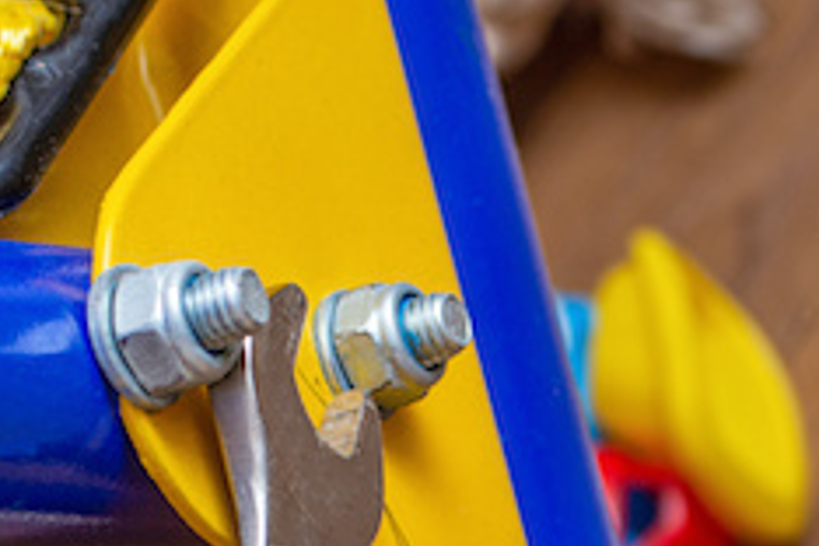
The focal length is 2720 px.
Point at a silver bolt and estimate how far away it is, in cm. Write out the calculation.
Pixel: (173, 327)
Edges: (96, 348), (267, 299)
Apparent size = sqrt((267 - 96)^2 + (348 - 299)^2) = 178 px
Actual size: about 2.5 cm
Depth = focal length * actual size / apparent size = 2720 * 2.5 / 178 = 38.2 cm
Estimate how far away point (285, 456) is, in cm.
39.6
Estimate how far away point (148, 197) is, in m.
0.401
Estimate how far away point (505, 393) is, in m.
0.469
